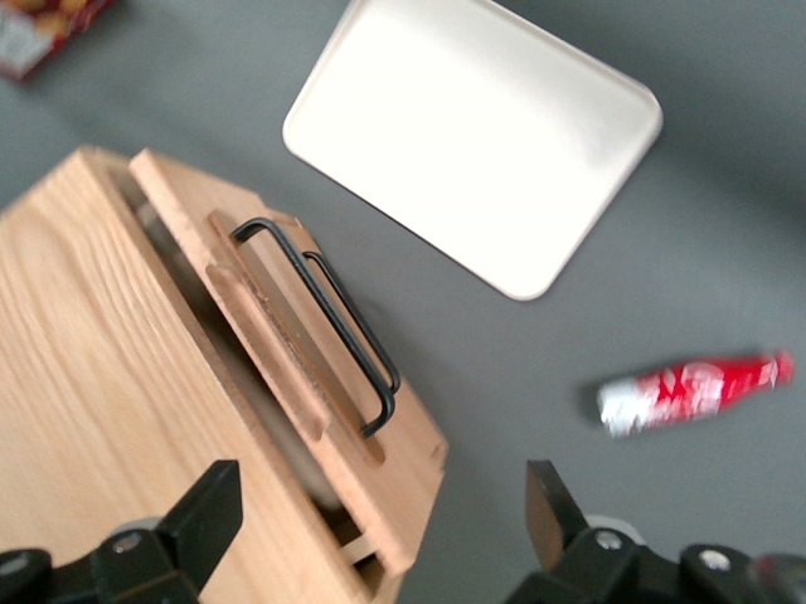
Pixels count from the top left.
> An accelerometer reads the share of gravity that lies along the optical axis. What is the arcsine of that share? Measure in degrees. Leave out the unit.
78
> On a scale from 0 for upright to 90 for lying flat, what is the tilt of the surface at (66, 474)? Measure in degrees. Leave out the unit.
86
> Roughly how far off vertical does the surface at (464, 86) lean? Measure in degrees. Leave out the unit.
90
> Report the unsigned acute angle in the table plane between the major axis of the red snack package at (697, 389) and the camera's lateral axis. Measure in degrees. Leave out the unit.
18
